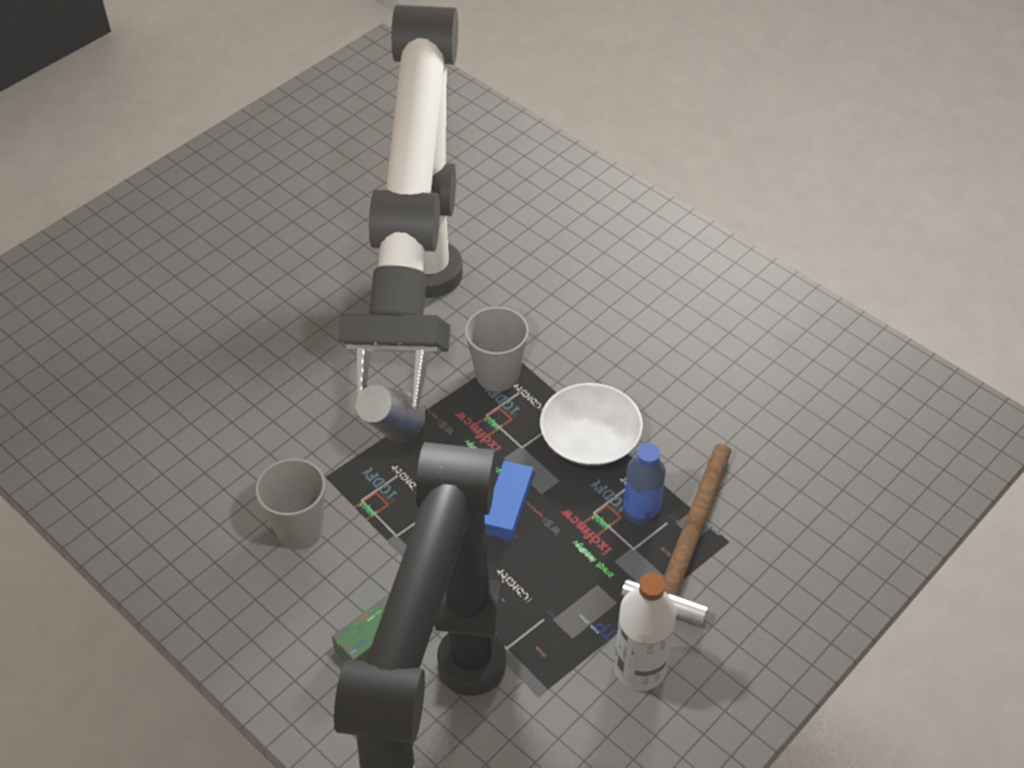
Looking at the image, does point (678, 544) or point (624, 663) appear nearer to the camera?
point (624, 663)

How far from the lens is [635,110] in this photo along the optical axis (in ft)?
11.82

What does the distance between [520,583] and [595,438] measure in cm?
26.2

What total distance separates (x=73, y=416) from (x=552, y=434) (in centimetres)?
69.8

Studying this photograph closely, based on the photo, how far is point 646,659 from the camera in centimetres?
165.8

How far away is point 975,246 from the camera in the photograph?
328.1cm

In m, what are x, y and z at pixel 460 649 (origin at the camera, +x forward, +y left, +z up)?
(1.663, 0.062, -0.322)

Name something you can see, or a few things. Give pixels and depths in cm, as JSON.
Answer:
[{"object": "hammer", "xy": [691, 539], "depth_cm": 183.4}, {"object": "block", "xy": [508, 499], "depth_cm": 187.4}]

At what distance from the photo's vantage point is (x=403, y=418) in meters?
1.78

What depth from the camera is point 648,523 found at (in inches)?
73.91

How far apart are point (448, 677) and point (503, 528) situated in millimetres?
235

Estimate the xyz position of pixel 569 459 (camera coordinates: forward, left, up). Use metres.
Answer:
(1.904, -0.080, -0.105)

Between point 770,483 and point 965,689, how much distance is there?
0.89 meters

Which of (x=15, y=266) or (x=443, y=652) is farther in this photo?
(x=15, y=266)

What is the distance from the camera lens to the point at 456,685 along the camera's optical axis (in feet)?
5.57

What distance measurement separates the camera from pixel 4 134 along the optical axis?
354.5 cm

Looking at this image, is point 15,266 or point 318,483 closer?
point 318,483

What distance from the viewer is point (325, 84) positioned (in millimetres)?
2486
